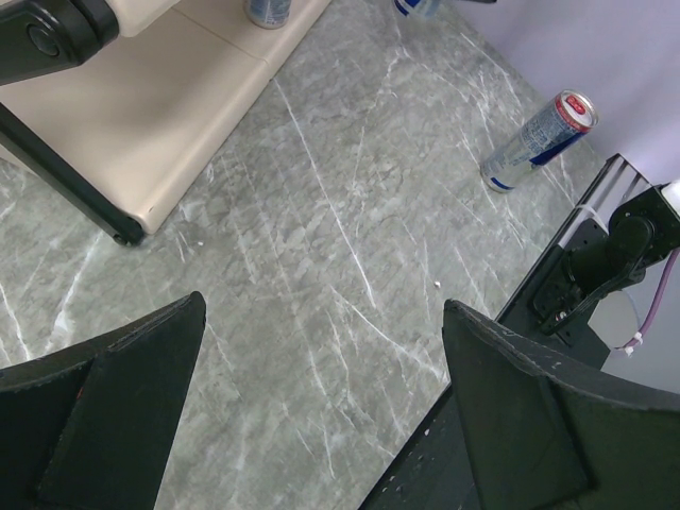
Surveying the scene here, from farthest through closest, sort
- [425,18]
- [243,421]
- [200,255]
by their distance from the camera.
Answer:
1. [425,18]
2. [200,255]
3. [243,421]

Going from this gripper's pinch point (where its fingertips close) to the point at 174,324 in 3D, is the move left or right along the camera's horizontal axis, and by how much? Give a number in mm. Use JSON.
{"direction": "left", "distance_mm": 43}

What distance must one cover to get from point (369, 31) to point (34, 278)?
507 mm

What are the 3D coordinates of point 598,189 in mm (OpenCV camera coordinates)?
(392, -103, 621)

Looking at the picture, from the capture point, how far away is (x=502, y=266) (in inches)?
19.33

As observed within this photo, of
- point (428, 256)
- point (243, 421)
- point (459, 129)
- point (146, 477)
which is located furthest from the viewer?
point (459, 129)

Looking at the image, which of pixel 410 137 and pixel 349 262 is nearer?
pixel 349 262

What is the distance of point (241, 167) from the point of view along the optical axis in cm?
41.9

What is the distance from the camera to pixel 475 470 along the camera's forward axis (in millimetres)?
112

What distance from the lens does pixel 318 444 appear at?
34.1 cm

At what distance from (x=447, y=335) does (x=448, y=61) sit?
0.588 meters

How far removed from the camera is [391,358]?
0.394 meters

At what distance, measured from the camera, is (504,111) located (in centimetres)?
61.7

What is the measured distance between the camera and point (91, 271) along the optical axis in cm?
33.2

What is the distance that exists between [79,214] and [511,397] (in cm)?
36.8

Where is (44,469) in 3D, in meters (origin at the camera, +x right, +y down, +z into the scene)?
(-0.051, 0.036, 0.071)

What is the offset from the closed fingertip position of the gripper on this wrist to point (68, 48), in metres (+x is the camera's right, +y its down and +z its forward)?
(-0.098, -0.098, 0.009)

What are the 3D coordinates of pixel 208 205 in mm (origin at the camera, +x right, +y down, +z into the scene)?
(-122, -49, 390)

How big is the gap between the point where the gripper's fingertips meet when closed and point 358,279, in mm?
268

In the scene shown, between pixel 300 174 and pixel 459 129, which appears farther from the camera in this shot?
pixel 459 129

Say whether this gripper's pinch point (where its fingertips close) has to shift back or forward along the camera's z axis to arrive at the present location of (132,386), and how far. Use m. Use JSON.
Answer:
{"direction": "back", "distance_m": 0.049}

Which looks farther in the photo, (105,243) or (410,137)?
(410,137)

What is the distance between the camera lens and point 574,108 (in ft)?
1.426

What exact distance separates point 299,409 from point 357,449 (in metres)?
0.061

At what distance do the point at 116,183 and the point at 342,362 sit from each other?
24.6 centimetres

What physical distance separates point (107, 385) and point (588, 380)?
0.098 meters

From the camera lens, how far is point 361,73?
0.537 metres
